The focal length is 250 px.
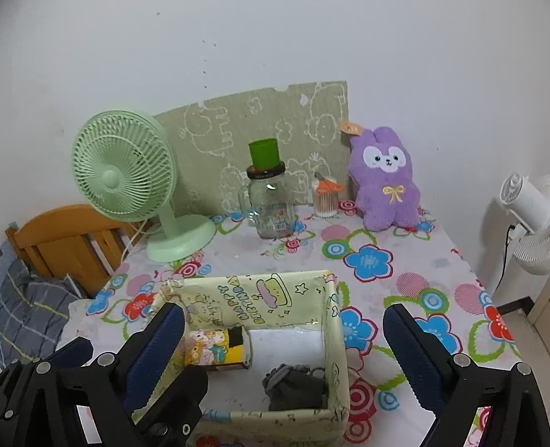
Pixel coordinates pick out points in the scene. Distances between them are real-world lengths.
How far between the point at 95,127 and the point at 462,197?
2.833 feet

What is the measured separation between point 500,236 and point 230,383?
913 millimetres

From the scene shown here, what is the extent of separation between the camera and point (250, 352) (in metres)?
0.276

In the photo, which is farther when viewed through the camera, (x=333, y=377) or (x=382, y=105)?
(x=382, y=105)

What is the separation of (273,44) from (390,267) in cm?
49.2

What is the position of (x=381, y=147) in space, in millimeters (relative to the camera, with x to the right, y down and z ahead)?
(215, -156, 466)

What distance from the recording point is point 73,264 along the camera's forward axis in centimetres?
75.4

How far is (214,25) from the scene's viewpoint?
1.357ft

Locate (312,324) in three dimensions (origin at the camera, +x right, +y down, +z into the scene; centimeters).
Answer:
(4.5, 12.1, 28.5)

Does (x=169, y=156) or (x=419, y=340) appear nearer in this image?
(x=419, y=340)

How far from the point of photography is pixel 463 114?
1.508 ft

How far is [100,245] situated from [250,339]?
2.263 feet

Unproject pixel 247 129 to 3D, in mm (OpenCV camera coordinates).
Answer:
(-63, -211, 540)

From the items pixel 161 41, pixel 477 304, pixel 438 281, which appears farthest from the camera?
pixel 161 41

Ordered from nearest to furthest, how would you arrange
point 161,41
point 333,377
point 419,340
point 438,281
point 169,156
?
point 419,340 → point 333,377 → point 438,281 → point 169,156 → point 161,41

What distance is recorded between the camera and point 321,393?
18.8 centimetres

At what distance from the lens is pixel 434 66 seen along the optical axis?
415mm

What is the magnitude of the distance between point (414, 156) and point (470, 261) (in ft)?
1.520

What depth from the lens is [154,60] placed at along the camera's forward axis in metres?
0.452

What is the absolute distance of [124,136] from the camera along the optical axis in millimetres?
328

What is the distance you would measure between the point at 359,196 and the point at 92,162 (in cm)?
50.1

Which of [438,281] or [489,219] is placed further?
[489,219]

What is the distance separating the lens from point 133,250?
560 millimetres
